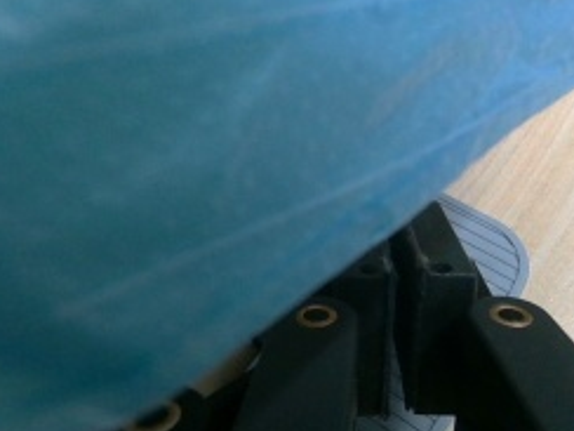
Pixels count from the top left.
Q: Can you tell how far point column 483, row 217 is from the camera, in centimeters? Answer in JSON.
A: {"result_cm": 12.7}
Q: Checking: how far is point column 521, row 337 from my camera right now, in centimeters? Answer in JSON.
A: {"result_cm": 6.0}
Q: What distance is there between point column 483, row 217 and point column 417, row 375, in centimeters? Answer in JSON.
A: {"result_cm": 6.6}
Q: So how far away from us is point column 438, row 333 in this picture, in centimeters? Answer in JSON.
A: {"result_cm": 7.1}
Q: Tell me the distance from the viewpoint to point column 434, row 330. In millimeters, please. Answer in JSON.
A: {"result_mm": 71}
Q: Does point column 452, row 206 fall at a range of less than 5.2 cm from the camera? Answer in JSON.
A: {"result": false}
